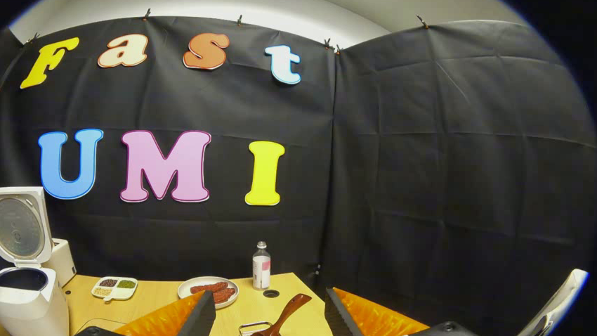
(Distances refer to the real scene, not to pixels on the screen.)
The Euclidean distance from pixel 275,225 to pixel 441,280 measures 78.2 cm.
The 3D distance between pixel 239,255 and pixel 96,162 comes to 75.6 cm.
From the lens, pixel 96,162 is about 60.1 cm away.
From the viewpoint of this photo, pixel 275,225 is 99.3 cm away.
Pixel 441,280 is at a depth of 63.0 cm.
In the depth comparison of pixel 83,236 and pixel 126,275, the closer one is pixel 83,236.
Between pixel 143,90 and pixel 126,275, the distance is 87.3 cm.
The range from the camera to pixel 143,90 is 71.1 cm.
